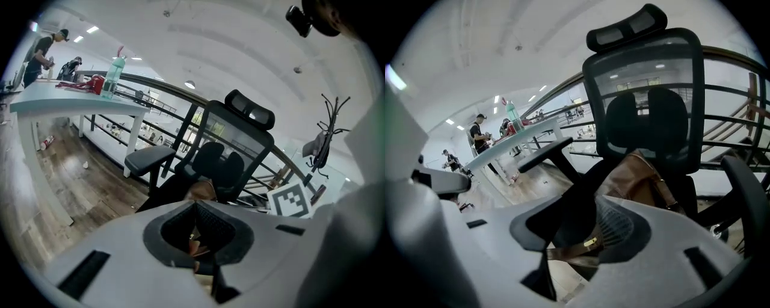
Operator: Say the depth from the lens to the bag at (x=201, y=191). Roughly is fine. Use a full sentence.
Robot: From the viewpoint of this photo, the bag at (x=201, y=191) is 44cm away.
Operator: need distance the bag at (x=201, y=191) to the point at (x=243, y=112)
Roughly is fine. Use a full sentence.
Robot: Measured in 3D, the distance from the bag at (x=201, y=191) to the point at (x=243, y=112) is 54cm.
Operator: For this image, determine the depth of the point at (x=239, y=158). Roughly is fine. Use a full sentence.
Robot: The distance from the camera to the point at (x=239, y=158) comes out to 53cm.
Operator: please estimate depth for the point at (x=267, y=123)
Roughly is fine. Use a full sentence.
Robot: The z-distance from the camera to the point at (x=267, y=123) is 47cm.
